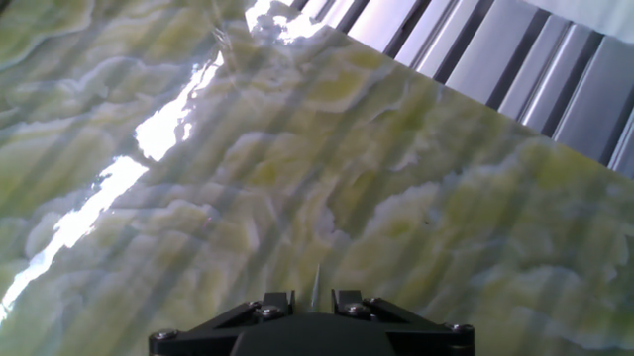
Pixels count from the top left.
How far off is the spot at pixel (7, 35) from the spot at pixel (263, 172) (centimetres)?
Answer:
That's roughly 22.7 centimeters.
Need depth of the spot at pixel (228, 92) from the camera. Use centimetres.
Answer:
31.4 centimeters, roughly.
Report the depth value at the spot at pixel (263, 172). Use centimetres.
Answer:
I'd say 29.4 centimeters.
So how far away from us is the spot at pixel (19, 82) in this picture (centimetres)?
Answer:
The camera is 32.3 centimeters from the spot at pixel (19, 82).
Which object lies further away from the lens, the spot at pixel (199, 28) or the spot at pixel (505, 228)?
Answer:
Looks like the spot at pixel (199, 28).
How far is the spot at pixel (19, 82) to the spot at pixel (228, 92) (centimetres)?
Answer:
~15.3 centimeters
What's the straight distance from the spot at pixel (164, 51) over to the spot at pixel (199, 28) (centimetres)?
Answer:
About 3.1 centimeters apart.
